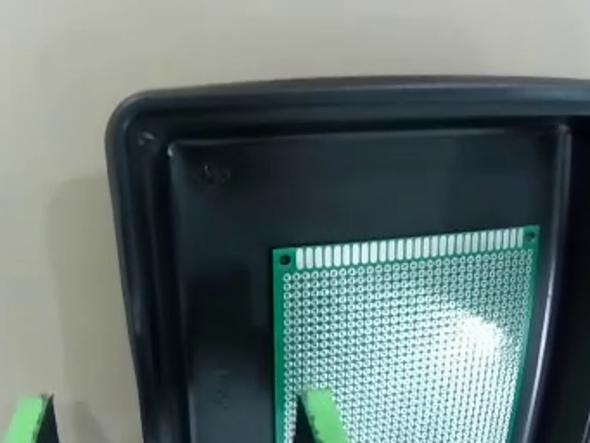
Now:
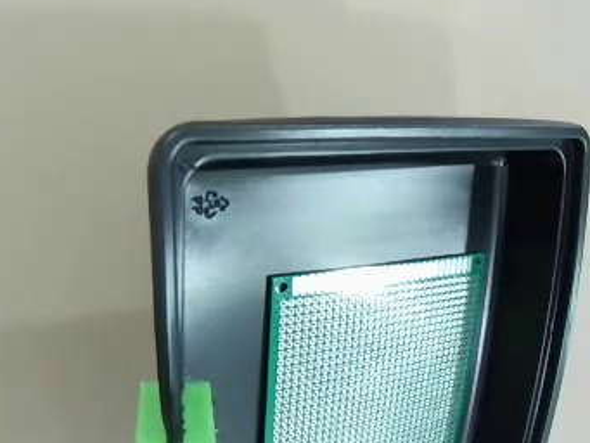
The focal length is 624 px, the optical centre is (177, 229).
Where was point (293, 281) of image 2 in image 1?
moved
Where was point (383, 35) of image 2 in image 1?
out of view
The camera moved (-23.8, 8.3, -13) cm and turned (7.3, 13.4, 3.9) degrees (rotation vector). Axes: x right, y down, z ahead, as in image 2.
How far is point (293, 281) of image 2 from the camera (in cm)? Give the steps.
In image 1: it moved, so can't triangulate
Estimated depth ≈ 15.7 cm
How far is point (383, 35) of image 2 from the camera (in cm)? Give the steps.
In image 1: out of view, so can't triangulate
Estimated depth ≈ 24.5 cm
